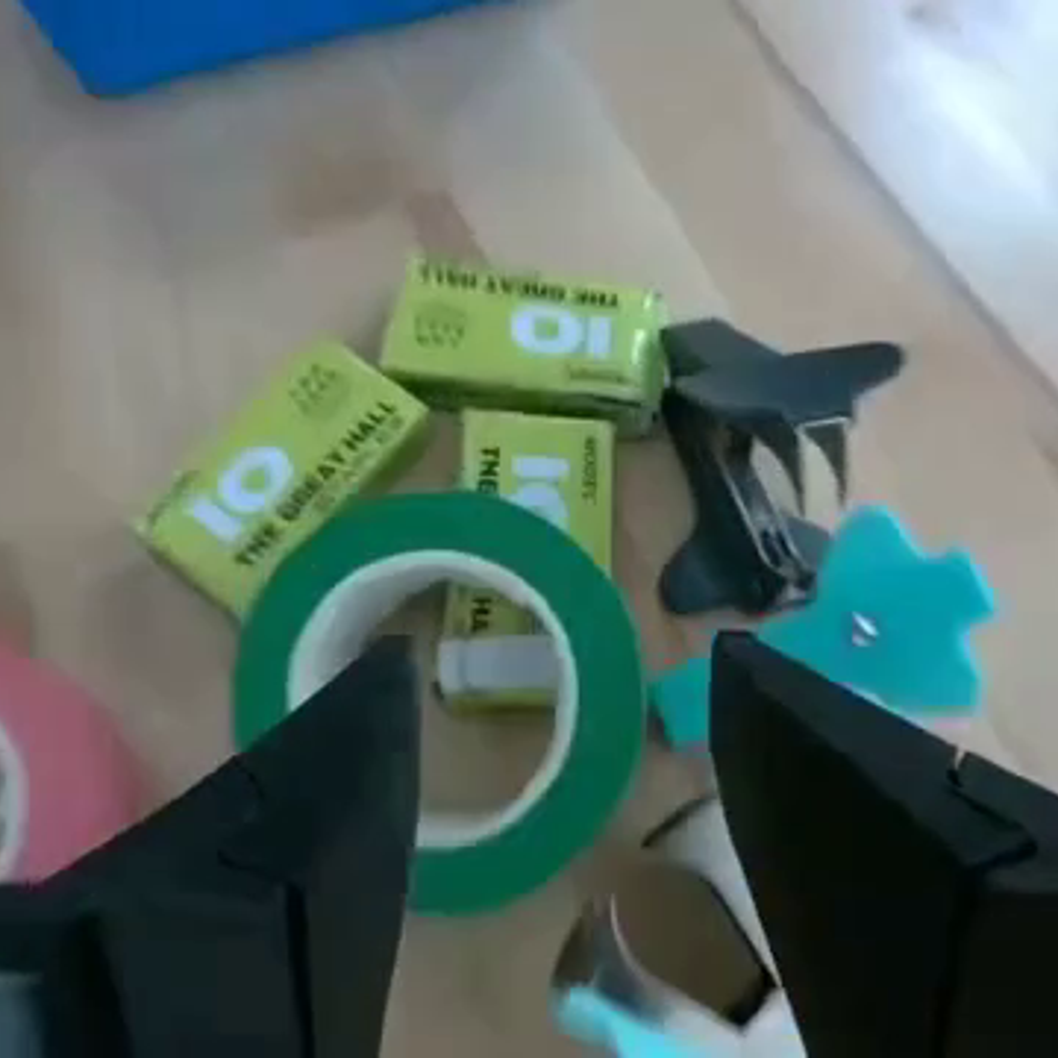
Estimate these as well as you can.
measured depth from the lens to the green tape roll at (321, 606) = 15.0 centimeters.
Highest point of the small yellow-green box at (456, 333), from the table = 1.5 centimeters.
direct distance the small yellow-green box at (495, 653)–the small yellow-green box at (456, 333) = 6.5 centimeters.
